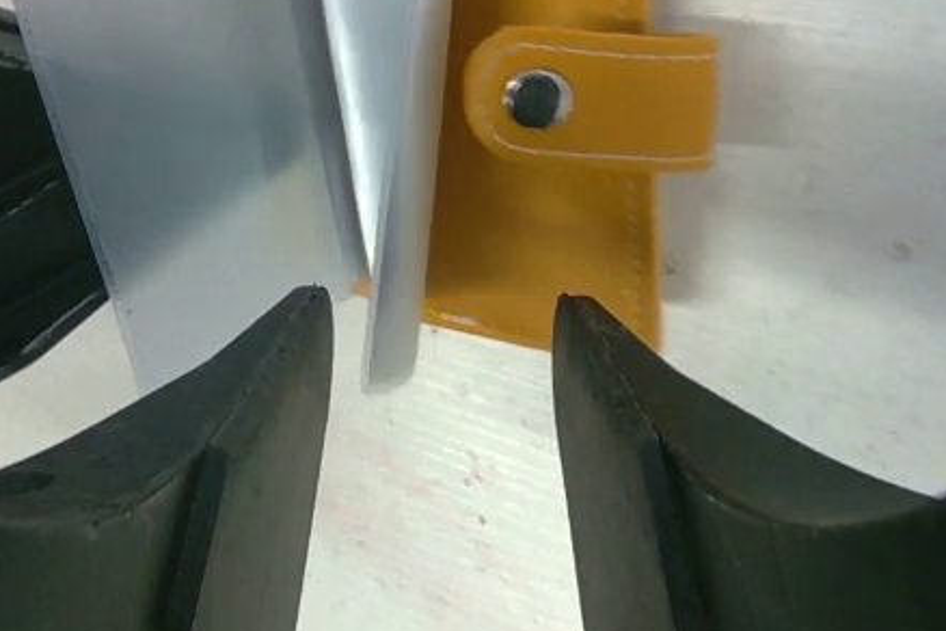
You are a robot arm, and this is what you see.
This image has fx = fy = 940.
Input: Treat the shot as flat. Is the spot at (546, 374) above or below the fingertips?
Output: below
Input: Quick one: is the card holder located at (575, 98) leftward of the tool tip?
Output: no
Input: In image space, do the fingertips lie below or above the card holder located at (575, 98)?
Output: below
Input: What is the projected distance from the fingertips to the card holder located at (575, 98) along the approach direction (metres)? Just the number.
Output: 0.030
